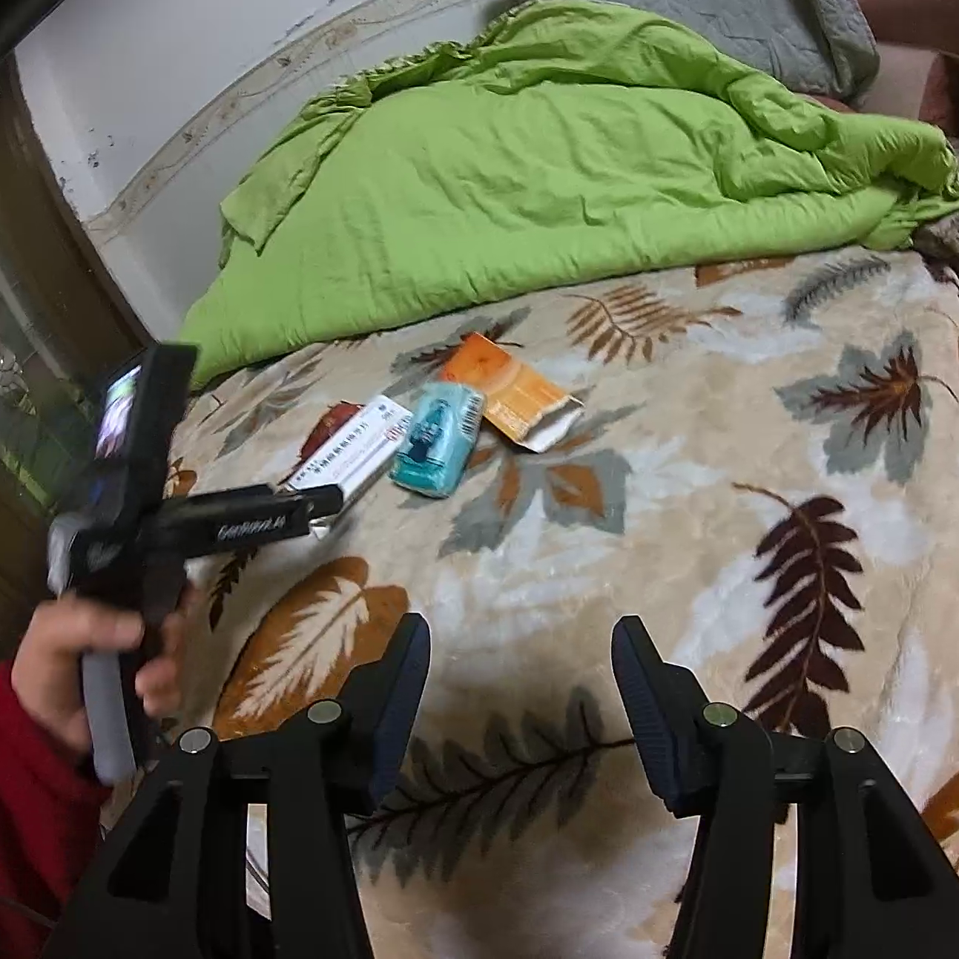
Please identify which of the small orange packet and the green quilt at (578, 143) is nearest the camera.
the small orange packet
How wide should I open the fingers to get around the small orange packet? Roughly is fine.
approx. 47 mm
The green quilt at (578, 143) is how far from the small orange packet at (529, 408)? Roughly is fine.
approx. 432 mm
